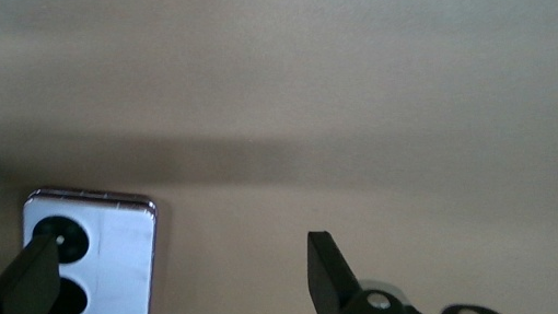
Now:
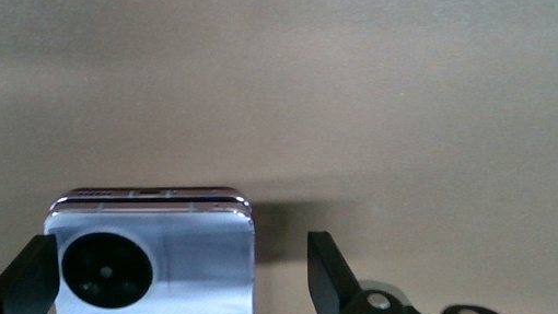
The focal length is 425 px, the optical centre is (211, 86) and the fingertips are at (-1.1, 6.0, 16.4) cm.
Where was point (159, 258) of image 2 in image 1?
[94, 236]
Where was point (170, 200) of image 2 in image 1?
[105, 200]
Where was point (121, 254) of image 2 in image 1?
[71, 230]
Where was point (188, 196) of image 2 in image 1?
[117, 198]
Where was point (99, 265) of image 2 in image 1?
[56, 235]
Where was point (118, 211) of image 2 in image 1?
[72, 204]
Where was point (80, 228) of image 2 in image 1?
[47, 211]
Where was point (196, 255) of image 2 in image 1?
[117, 237]
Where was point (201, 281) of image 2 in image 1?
[119, 253]
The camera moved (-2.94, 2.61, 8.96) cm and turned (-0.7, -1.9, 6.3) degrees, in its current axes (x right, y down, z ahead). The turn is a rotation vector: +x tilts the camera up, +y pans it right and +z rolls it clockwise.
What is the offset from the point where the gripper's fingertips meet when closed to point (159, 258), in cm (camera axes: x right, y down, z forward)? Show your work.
In image 1: (94, 236)
Lens distortion: small
Without the rotation = (94, 236) rotated by (0.7, 1.9, -6.3) degrees = (126, 240)
Shift in x = 126 - 159 = -33 px
Pixels from centre = 126 - 211 = -85 px
Depth = (focal length * move right - pixels from centre * move ahead) / shift = (425 * (-2.94) - (-85) * 8.96) / (-33) = (-1249.5 - (-761.6)) / (-33) = -487.9 / (-33) = 14.8 cm
Right of the camera = (x - centre x) * depth / focal length = (159 - 211) * 14.8 / 425 = -1.8 cm
Down from the camera = (y - centre y) * depth / focal length = (258 - 86) * 14.8 / 425 = 6.0 cm
From the fingertips = (right, down, depth) - fingertips = (-1.8, 6.0, 14.8) - (-1.1, 6.0, 16.4) = (-0.7, 0.0, -1.6) cm
Between the fingers? yes
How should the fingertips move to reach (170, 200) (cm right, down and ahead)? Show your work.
In image 1: (105, 200)
Lens distortion: small
Without the rotation = (105, 200) rotated by (0.7, 1.9, -6.3) degrees = (133, 204)
Shift in x = 133 - 170 = -37 px
Pixels from centre = 133 - 211 = -78 px
Depth = (focal length * move right - pixels from centre * move ahead) / shift = (425 * (-2.94) - (-78) * 8.96) / (-37) = (-1249.5 - (-698.88)) / (-37) = -550.62 / (-37) = 14.9 cm
Right of the camera = (x - centre x) * depth / focal length = (170 - 211) * 14.9 / 425 = -1.4 cm
Down from the camera = (y - centre y) * depth / focal length = (200 - 86) * 14.9 / 425 = 4.0 cm
From the fingertips = (right, down, depth) - fingertips = (-1.4, 4.0, 14.9) - (-1.1, 6.0, 16.4) = (-0.3, -2.0, -1.5) cm
Between the fingers? no
